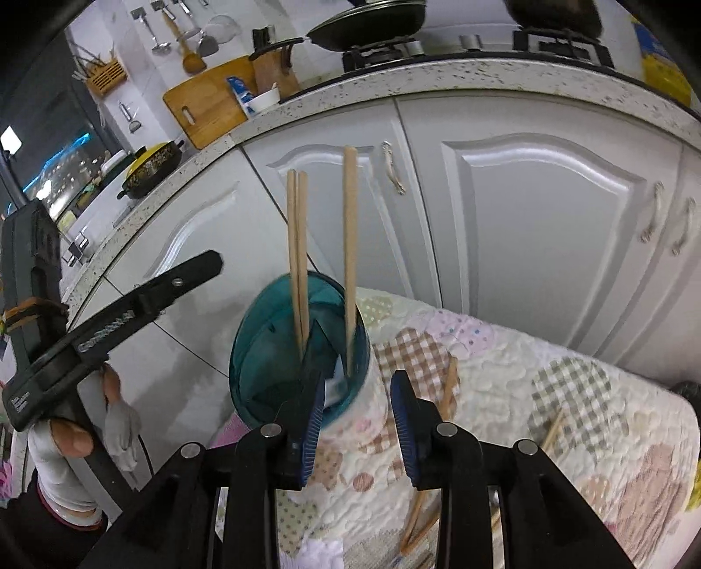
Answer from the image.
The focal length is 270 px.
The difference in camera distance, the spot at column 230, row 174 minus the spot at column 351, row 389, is 41 centimeters.
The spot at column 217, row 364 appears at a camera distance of 70 centimeters.
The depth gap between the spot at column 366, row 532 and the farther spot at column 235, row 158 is 38 centimeters.
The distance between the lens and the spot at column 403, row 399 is 10 centimeters.
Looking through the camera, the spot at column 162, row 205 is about 46 centimeters away.
